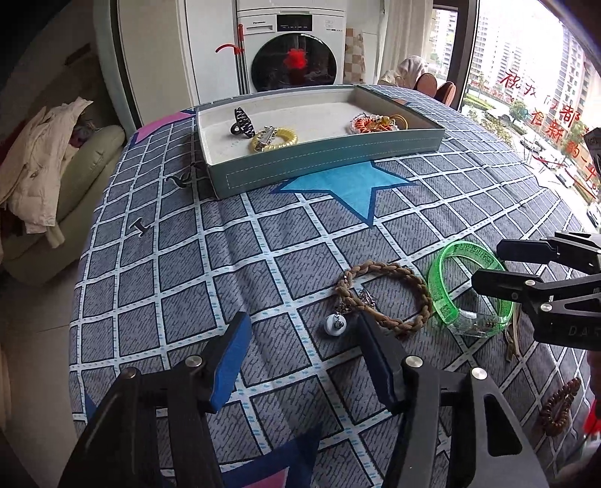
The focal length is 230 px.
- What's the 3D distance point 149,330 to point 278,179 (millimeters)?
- ~160 millimeters.
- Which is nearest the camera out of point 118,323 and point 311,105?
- Point 118,323.
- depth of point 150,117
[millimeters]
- ~730 millimeters.
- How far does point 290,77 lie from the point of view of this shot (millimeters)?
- ~1012 millimeters.
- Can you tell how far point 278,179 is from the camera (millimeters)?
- ~198 millimeters.
